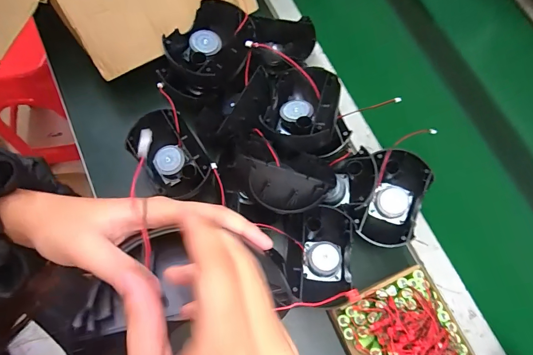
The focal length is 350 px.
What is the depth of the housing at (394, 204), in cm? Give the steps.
Endpoints: (405, 150), (384, 248)
Physical size: about 14.4 cm
Size in pixels = sqrt((405 - 384)^2 + (248 - 150)^2) = 100 px
Depth = focal length * physical size / size in pixels = 350 * 14.4 / 100 = 50.4 cm
